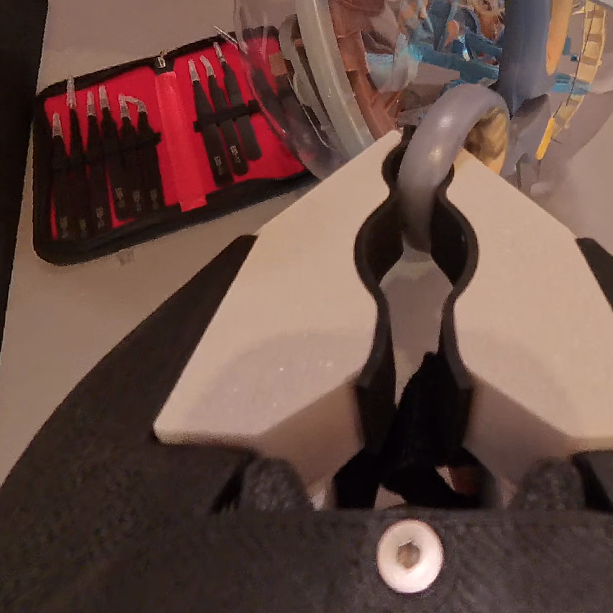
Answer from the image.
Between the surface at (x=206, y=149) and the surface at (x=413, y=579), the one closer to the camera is the surface at (x=413, y=579).
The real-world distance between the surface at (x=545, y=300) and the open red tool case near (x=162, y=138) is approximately 35.6 centimetres.
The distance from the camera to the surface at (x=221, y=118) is 38.1 centimetres.
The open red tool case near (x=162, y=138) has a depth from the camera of 38.6 centimetres.
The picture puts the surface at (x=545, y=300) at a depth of 7.8 centimetres.
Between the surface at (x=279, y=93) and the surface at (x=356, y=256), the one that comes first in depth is the surface at (x=356, y=256).
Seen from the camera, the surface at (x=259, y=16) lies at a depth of 18.4 centimetres.
